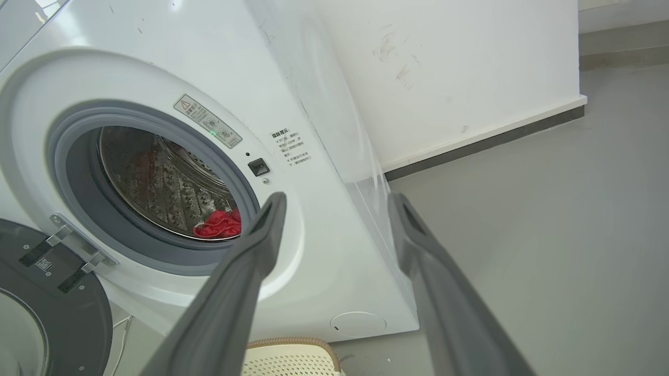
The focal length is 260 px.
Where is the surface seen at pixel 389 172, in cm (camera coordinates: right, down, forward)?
(22.3, -4.8, 101.5)

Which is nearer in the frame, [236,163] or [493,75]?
[236,163]

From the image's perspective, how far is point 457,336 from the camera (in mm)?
61

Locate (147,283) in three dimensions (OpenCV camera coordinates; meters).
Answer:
(-0.393, 0.211, 0.538)

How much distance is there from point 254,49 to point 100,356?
0.64 meters

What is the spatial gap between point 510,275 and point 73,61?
82.0cm

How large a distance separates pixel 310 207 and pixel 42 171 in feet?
1.42

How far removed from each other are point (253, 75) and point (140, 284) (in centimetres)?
53.4

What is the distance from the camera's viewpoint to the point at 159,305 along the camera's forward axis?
0.55 meters

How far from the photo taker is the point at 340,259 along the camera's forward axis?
16.39 inches

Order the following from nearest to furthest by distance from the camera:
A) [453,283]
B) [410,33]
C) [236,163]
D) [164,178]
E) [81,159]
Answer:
[453,283]
[236,163]
[81,159]
[164,178]
[410,33]

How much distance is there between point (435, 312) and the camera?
0.226ft

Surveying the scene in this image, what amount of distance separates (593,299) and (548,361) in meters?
0.15

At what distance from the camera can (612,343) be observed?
1.294 ft

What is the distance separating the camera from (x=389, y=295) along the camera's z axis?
1.537ft

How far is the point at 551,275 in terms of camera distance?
0.52 meters

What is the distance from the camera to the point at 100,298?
1.572 ft

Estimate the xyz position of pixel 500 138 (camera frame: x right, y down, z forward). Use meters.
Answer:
(0.593, -0.162, 0.897)

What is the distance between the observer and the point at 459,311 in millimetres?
65

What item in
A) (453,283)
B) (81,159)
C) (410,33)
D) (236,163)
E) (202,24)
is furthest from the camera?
(410,33)

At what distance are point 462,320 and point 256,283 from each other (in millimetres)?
57

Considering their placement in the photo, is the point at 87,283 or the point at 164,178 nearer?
the point at 87,283

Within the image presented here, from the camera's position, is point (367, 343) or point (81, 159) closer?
point (81, 159)
